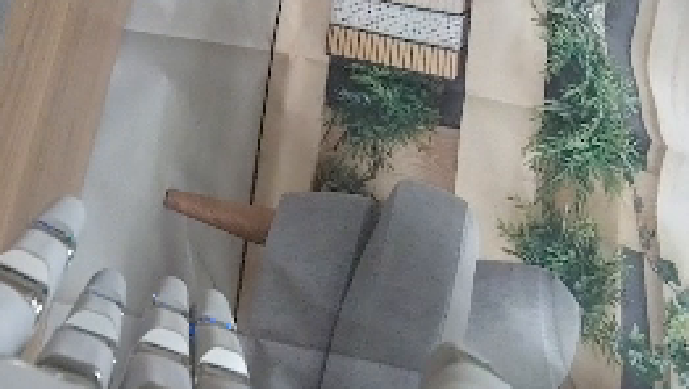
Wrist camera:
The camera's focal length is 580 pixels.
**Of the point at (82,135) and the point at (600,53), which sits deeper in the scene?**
the point at (600,53)

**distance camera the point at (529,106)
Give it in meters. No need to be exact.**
0.60 m

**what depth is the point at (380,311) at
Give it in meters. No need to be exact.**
0.54 m

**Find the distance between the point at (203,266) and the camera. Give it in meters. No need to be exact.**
0.54 m

